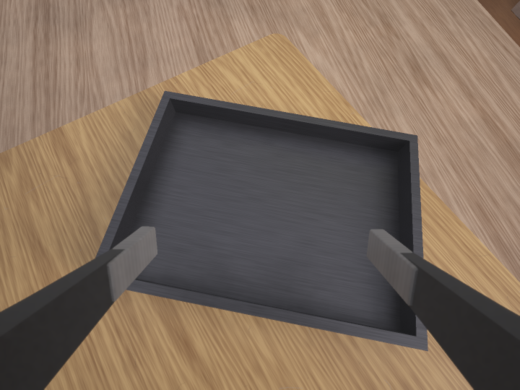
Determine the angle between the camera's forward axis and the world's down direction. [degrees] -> 21
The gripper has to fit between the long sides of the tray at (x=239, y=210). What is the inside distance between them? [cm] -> 11.9
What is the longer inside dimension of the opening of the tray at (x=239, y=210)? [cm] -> 16.8
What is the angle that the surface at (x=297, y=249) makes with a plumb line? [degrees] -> 90
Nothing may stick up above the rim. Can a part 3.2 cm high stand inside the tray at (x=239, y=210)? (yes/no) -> no
